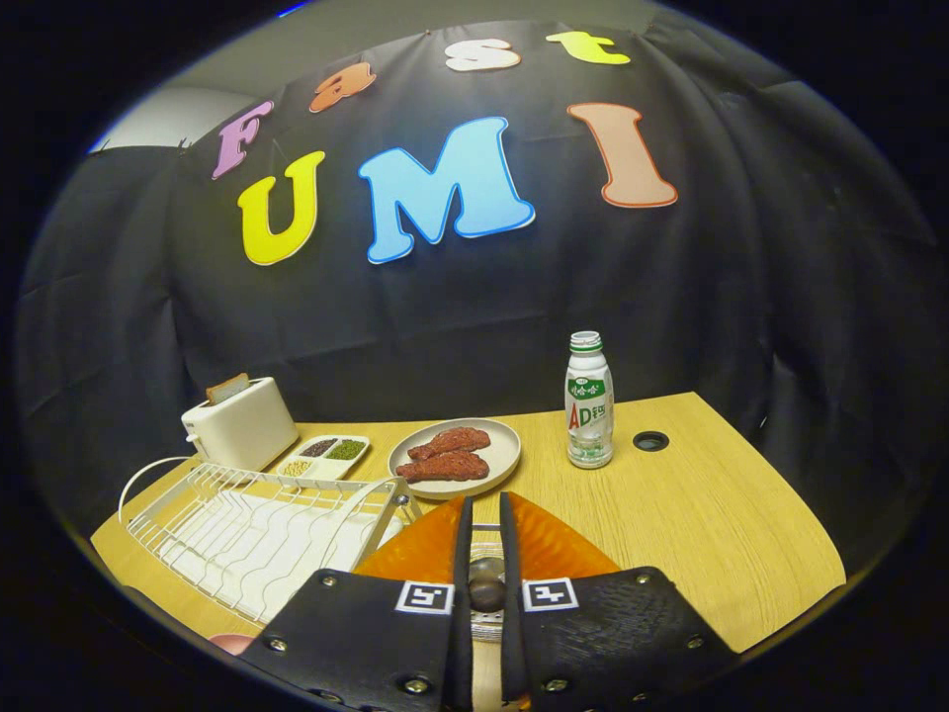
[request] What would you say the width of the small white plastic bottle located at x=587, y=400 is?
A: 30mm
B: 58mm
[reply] B
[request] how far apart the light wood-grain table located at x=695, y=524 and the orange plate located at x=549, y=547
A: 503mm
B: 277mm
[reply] B
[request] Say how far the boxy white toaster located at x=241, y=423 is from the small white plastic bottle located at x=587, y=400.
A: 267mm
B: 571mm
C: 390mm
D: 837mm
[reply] B
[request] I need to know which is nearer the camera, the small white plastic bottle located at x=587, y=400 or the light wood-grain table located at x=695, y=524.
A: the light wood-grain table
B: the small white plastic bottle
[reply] A
